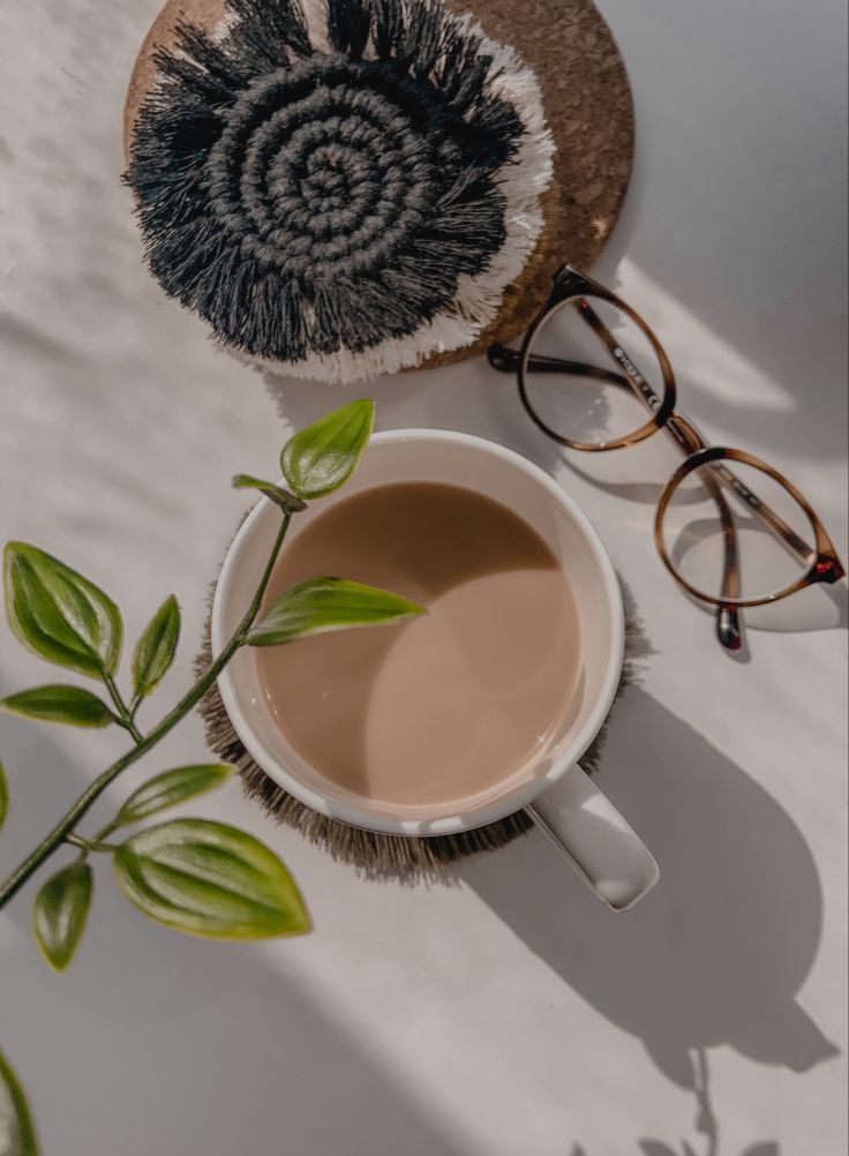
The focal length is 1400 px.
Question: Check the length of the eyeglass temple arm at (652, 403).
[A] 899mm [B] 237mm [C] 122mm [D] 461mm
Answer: [C]

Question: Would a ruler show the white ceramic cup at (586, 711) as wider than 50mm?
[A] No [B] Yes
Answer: [B]

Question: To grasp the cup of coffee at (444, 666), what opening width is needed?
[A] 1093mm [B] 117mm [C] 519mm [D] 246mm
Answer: [B]

